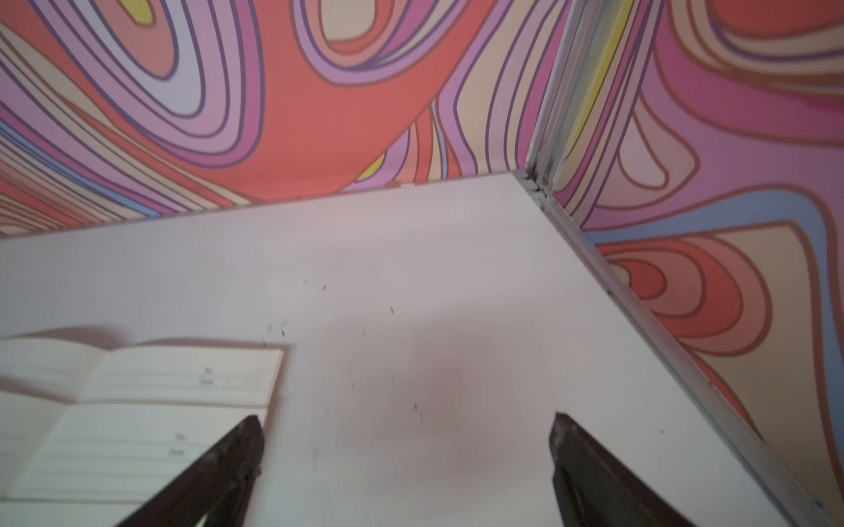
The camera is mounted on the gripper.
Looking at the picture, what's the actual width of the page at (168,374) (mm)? Just about 46mm.
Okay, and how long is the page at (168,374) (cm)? Around 14.8cm, longest side.
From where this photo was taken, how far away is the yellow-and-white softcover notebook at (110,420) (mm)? The depth is 209mm.
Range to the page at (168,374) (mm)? The page at (168,374) sits about 232mm away.
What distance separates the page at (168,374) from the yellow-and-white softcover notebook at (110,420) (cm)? Just about 4.0cm.
